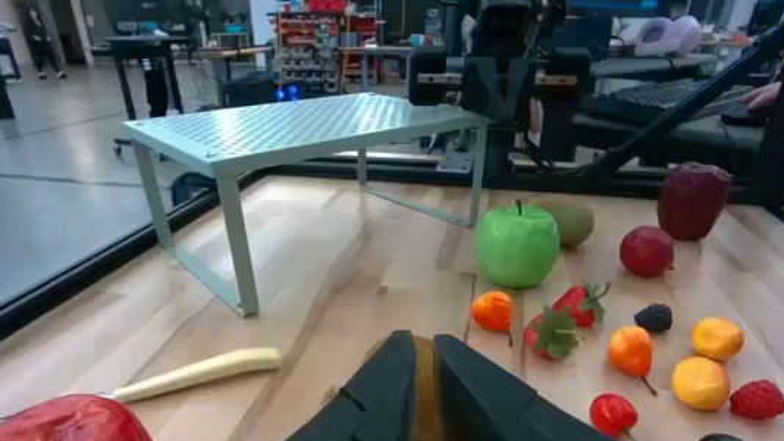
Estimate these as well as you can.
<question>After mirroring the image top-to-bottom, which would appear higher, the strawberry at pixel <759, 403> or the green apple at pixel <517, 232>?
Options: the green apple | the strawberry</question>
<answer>the strawberry</answer>
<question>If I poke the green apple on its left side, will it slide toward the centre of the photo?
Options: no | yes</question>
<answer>no</answer>
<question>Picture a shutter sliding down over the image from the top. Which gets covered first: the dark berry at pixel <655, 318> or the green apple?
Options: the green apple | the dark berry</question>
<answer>the green apple</answer>
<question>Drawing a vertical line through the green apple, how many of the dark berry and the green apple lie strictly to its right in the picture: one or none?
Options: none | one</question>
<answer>one</answer>
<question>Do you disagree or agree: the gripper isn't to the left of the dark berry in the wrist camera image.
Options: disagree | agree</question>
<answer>disagree</answer>
